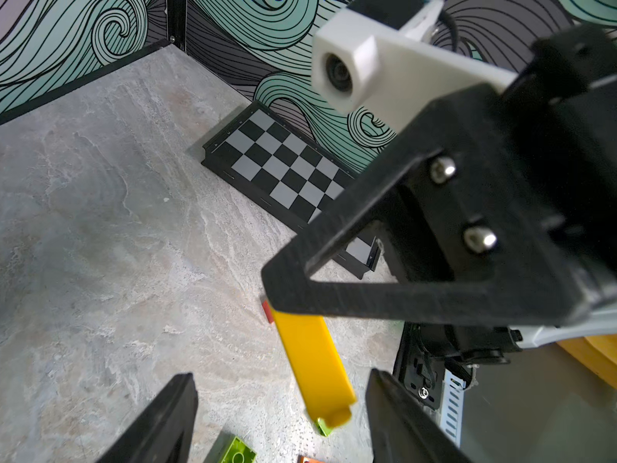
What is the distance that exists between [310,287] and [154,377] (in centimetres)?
31.9

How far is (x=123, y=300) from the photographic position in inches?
12.44

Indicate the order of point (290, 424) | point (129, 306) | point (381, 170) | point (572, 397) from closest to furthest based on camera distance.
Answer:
point (381, 170)
point (129, 306)
point (290, 424)
point (572, 397)

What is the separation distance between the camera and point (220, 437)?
298mm

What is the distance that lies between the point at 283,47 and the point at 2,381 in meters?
0.669

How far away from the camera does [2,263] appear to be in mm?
277

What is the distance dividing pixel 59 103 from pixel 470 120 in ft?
1.933

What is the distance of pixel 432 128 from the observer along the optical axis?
0.281 ft

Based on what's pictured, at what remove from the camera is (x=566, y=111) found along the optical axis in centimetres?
7.6

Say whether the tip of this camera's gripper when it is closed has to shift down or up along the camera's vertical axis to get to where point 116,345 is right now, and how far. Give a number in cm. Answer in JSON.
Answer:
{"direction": "down", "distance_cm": 8.0}

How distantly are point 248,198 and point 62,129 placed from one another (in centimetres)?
31.6

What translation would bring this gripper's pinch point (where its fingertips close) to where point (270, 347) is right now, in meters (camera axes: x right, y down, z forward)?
(-0.046, 0.105, 0.276)

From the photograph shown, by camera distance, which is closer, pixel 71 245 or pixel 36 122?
pixel 71 245

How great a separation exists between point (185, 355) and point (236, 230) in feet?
0.634

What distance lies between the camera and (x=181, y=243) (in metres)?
0.382

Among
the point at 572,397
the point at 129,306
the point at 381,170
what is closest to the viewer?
the point at 381,170

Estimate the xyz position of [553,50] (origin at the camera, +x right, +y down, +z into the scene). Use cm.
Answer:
(6.4, -4.5, 7.7)

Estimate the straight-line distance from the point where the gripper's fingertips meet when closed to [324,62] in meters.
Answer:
0.139

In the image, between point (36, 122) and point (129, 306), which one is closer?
point (129, 306)

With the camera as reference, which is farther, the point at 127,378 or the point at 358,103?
the point at 127,378

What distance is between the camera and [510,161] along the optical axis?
8.0 cm

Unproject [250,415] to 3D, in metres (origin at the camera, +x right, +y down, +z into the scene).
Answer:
(-0.076, 0.220, 0.322)

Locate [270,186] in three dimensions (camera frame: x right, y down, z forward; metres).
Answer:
(-0.070, -0.074, 0.452)

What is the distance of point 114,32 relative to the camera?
48.0cm

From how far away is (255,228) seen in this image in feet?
1.467

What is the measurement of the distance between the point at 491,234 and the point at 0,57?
0.622 meters

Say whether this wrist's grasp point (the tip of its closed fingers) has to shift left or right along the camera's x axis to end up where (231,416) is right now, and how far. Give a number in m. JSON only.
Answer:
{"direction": "left", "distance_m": 0.087}
